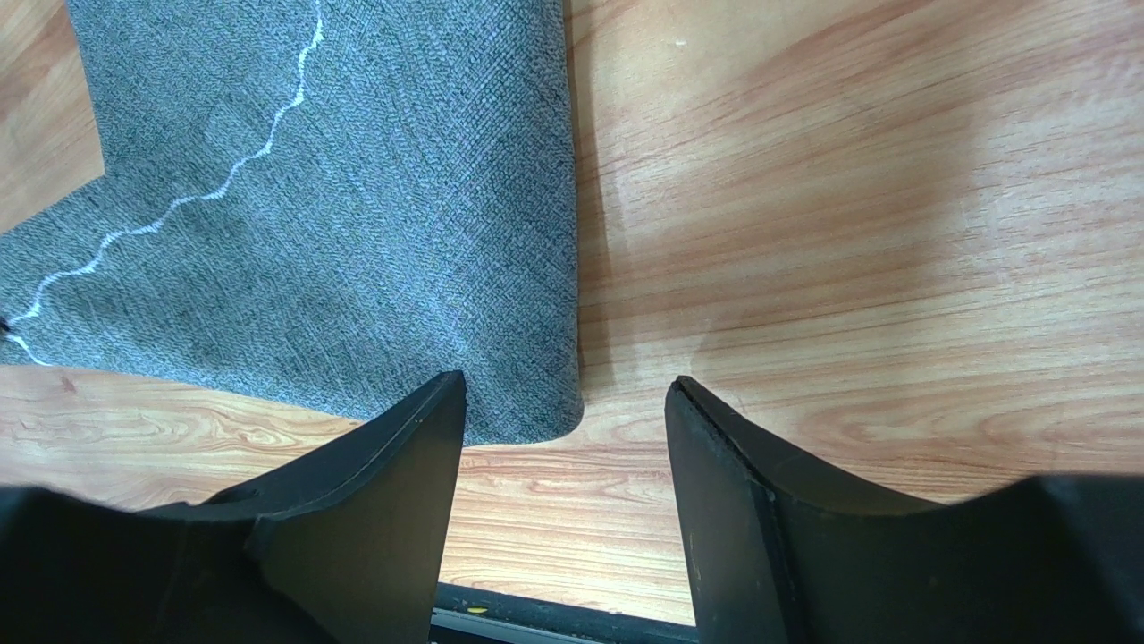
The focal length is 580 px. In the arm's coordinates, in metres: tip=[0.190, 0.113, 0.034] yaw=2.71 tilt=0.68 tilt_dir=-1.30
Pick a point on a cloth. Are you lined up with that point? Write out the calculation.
Cloth: pixel (355, 266)
Going straight down, the gripper lands at: (600, 352)
Gap right in the picture ≈ -0.077 m
Gap up in the picture ≈ 0.021 m
Picture right, in the arm's axes = (cos(yaw), sin(yaw)) = (cos(2.71), sin(2.71)) = (-0.908, 0.418)
Picture up, in the arm's axes = (-sin(yaw), cos(yaw)) = (-0.418, -0.908)
Move = gap right × picture right + gap up × picture up = -0.077 × (-0.908, 0.418) + 0.021 × (-0.418, -0.908) = (0.061, -0.051) m
New position = tip + move = (0.190, 0.113) + (0.061, -0.051) = (0.251, 0.062) m
Distance to move = √(0.061² + (-0.051)²) = 0.080 m
Lined up (within 0.02 m)? 0.080 ≥ 0.02, so no
